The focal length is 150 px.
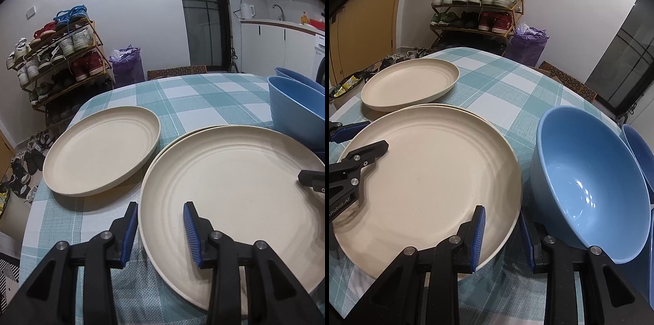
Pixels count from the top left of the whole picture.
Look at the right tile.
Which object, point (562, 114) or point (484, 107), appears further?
point (484, 107)

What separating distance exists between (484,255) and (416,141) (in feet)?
0.47

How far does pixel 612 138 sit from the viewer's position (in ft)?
0.51

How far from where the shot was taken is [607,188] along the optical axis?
0.535 feet

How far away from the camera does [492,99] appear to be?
266 millimetres

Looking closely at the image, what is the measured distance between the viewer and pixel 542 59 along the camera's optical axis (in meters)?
0.95

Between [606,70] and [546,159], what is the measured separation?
1884mm

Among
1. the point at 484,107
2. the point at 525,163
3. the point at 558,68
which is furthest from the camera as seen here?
the point at 558,68

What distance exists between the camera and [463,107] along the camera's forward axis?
0.24 m

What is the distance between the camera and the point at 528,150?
0.21 metres

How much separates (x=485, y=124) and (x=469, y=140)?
28 millimetres

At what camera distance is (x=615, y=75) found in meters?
1.10

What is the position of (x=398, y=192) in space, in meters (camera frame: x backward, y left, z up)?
(-0.134, 0.095, -0.028)

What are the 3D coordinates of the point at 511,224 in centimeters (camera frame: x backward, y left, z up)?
(-11.2, -1.5, -4.8)

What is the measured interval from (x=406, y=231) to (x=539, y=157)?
12.9 cm

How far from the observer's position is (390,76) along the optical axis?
24.5cm
